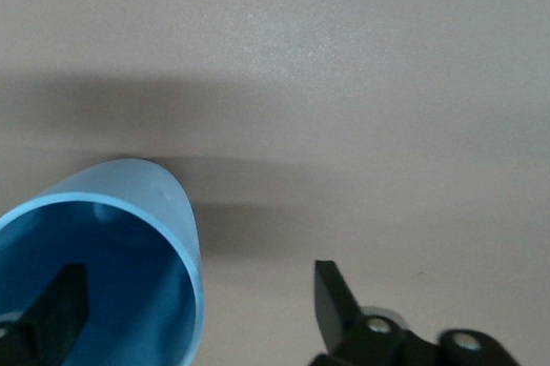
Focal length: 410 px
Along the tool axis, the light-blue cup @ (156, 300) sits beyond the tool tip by 23 millimetres.
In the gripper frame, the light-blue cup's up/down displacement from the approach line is 26 millimetres down.
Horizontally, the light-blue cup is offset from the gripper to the left.
